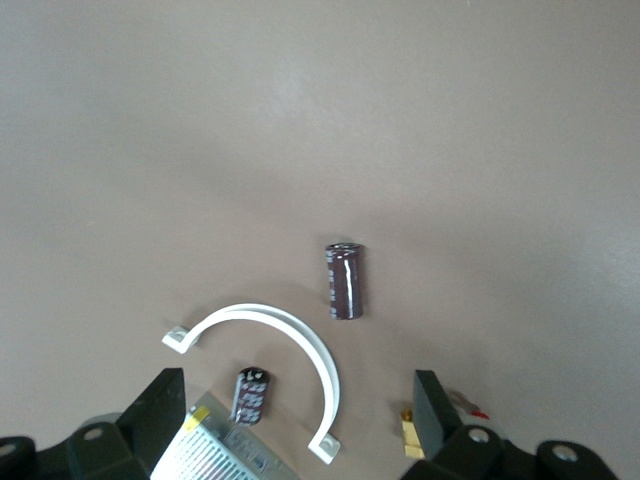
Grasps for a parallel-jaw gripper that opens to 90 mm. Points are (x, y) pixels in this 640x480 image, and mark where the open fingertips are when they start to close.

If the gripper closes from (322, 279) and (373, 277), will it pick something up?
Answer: Yes

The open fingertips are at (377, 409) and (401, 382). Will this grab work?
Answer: No

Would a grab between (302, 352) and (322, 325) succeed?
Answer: Yes

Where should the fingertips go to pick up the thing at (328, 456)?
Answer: [[285, 338], [302, 306]]

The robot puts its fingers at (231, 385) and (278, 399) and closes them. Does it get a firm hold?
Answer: Yes

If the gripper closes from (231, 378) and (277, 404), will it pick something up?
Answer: Yes

